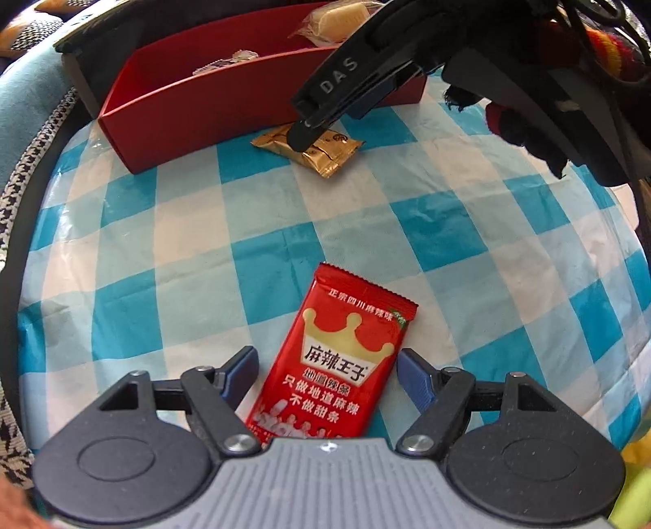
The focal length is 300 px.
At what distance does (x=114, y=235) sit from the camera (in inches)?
7.46

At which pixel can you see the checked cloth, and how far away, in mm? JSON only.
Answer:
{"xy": [182, 228], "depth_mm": 193}

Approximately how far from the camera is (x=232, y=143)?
22.7cm

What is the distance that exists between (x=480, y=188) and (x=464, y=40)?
0.460 feet

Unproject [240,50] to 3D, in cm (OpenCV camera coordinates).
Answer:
(-10.9, -29.0, 28.5)

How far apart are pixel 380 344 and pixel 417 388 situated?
0.109ft

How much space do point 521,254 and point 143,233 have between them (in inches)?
10.90

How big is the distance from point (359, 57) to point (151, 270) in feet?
0.574

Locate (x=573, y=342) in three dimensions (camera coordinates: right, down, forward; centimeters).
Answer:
(17.7, 4.3, 16.2)

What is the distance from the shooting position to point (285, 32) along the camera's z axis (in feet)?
0.924

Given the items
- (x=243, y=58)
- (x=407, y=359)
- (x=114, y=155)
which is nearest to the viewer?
(x=407, y=359)

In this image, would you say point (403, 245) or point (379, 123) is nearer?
point (403, 245)

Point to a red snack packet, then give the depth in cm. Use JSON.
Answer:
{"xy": [337, 366], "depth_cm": 13.8}

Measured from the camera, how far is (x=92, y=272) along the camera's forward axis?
17.5 cm

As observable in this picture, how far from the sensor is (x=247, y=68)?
0.572 feet

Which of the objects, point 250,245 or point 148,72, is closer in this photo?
point 250,245

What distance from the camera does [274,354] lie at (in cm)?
16.0

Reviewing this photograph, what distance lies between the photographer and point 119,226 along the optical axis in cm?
19.3

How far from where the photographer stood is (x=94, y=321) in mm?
159
